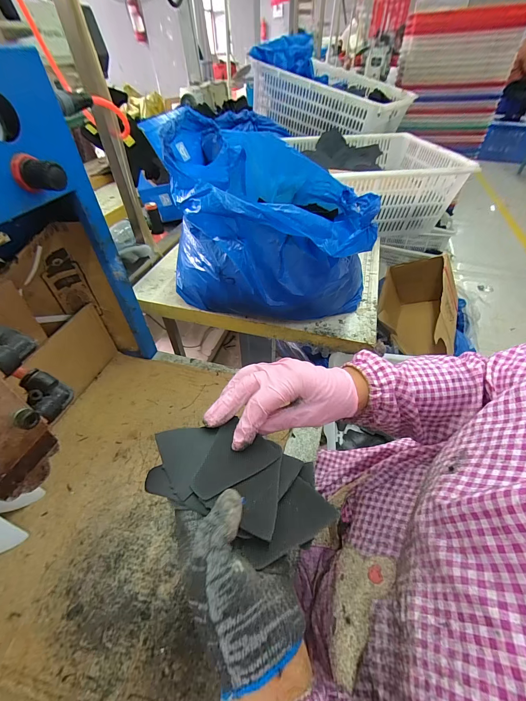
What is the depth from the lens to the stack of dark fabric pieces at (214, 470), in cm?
25.0
